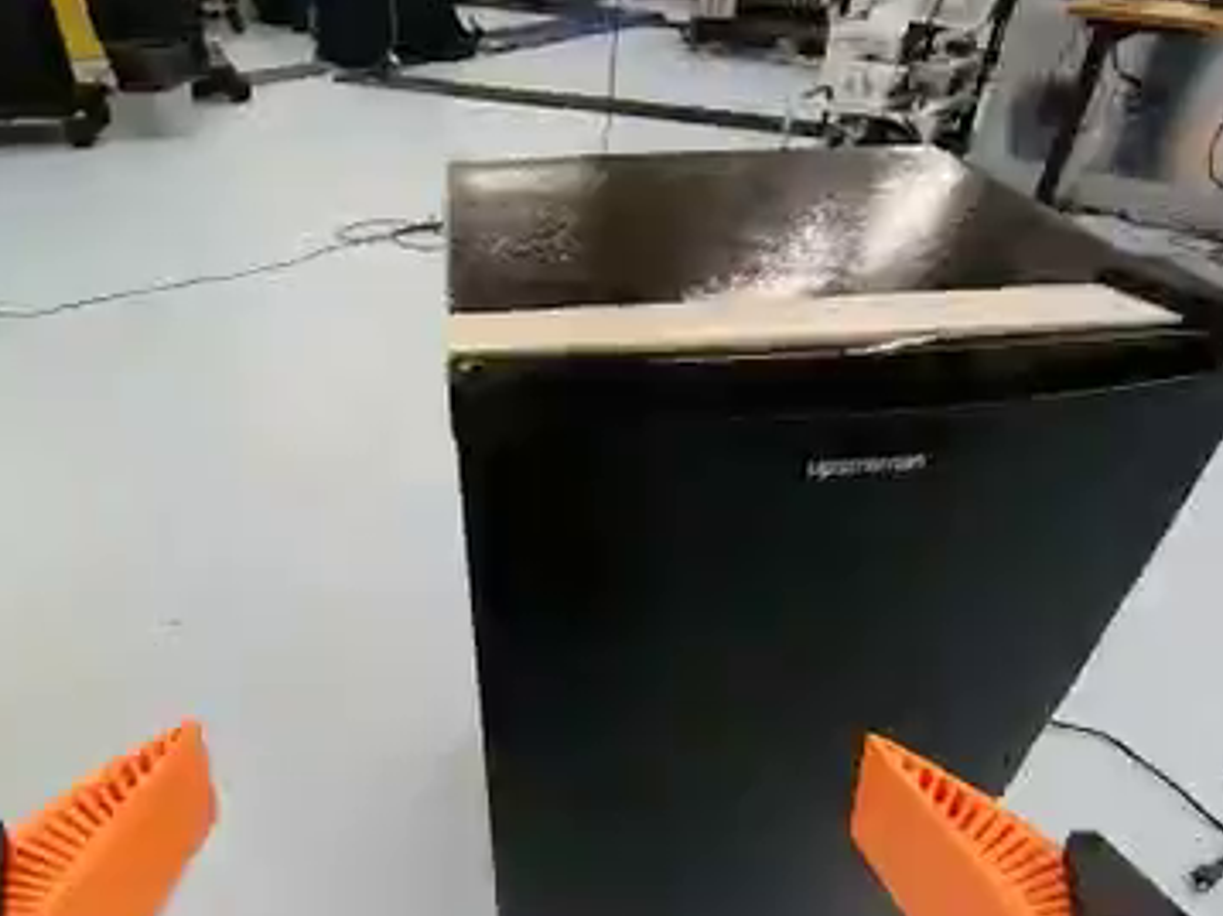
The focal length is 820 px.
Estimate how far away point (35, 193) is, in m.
3.217
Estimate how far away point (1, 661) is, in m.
1.301
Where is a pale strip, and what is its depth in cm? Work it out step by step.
Location: (814, 322)
Edges: (448, 340), (1144, 302)
Size in pixels = sqrt((1144 - 448)^2 + (340 - 302)^2) = 697 px
True size ≈ 42.2 cm
Depth = focal length * true size / size in pixels = 820 * 42.2 / 697 = 49.6 cm
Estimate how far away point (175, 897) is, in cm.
100.6
